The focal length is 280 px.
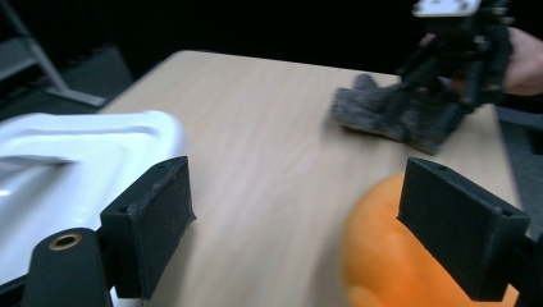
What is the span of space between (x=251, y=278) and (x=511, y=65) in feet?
1.143

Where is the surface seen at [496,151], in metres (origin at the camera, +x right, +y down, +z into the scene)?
(0.286, -0.003, 0.351)

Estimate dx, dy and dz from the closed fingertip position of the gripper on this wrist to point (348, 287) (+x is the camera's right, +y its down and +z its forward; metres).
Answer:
(0.041, 0.080, 0.067)

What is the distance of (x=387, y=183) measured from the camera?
0.222 meters

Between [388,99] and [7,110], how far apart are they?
2.292m

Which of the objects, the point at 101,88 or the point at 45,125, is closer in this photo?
the point at 45,125

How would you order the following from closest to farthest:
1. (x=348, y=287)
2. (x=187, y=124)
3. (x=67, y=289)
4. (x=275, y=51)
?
(x=67, y=289), (x=348, y=287), (x=187, y=124), (x=275, y=51)

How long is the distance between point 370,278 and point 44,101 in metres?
2.269

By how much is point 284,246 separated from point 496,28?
29.4cm

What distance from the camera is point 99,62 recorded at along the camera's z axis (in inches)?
85.12

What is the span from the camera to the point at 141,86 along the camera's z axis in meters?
0.524

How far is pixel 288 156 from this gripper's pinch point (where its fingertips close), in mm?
255

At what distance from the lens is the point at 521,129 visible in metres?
1.290

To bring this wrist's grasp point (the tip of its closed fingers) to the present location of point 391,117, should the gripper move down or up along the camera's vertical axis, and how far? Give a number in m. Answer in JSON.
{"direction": "up", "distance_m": 0.049}

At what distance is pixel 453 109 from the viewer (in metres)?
0.263

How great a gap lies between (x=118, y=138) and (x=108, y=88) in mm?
1962

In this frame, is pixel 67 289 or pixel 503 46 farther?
pixel 503 46

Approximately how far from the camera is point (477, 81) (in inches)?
10.32

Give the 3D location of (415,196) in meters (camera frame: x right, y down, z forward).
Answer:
(0.049, 0.015, 0.094)

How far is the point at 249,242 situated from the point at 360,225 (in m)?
0.129

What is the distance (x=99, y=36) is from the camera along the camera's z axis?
232.6 centimetres

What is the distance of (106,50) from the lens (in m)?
2.307

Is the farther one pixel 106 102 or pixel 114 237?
pixel 106 102

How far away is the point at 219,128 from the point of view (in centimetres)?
41.9

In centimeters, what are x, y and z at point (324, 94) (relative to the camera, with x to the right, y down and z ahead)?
(8.8, -10.0, 46.4)

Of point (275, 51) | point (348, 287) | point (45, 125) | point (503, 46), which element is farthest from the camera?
point (275, 51)

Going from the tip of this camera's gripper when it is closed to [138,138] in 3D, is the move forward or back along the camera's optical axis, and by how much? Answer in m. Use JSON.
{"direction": "forward", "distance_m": 0.105}
